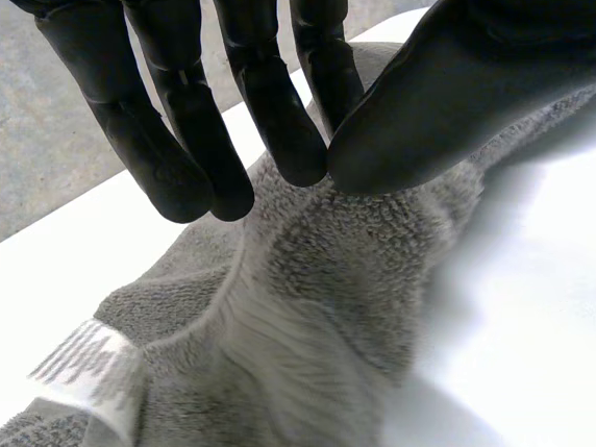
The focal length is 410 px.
[request] depth of the point at column 88, row 152
[reply] about 65.7 cm
[request] Depth reading at the point at column 39, row 65?
[reply] about 59.2 cm
[request] Work out how far the point at column 79, row 121 is from the camera's viewpoint.
[reply] about 63.9 cm
[request] How far away from the viewer does the point at column 31, row 263 sit?
[reply] about 49.8 cm
[request] how much further back is the point at column 40, row 145 compared to the point at column 78, row 244
[reply] about 12.4 cm
[request] For the log: distance between the point at column 24, row 251 and the point at column 31, row 263?
[reply] about 5.8 cm
[request] Could you estimate how far the point at column 24, row 251 is from the camera?
[reply] about 54.2 cm
